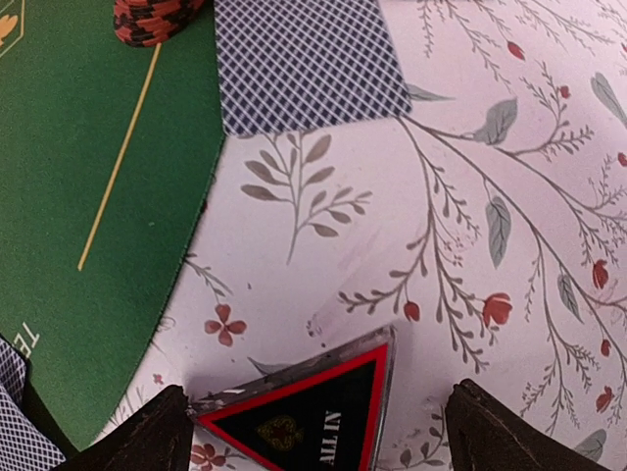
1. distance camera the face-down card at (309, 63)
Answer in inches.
4.2 in.
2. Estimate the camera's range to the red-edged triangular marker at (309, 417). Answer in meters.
0.088 m.
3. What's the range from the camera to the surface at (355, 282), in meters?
0.098 m.
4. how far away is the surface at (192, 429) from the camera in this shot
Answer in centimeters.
9.3 cm.
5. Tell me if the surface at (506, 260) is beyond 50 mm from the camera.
Yes.
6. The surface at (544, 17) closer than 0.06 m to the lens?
No.
